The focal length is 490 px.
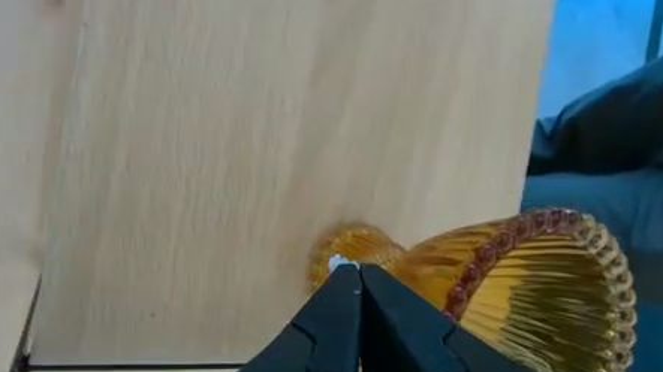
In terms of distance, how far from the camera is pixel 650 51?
72.80 inches

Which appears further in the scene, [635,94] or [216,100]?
[635,94]

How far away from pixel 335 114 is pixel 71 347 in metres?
0.120

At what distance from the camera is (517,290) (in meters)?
0.143

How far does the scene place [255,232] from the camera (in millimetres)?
172

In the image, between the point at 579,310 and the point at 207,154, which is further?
the point at 207,154

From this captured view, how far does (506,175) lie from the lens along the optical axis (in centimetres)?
22.8

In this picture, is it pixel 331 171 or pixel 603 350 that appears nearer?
pixel 603 350

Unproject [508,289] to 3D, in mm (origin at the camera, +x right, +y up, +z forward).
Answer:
(52, -30, 144)

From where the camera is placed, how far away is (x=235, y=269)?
170 mm

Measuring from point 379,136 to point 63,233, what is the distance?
0.386 ft

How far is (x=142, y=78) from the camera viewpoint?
0.151 meters

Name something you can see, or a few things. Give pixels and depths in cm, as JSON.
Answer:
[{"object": "amber cup", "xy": [530, 293], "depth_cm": 14.2}]

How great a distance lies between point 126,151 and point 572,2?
1.815m

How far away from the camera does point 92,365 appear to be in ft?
0.489

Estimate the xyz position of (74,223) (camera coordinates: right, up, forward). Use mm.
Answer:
(-79, -11, 144)

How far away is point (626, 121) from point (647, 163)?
0.091m

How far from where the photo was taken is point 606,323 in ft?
0.436
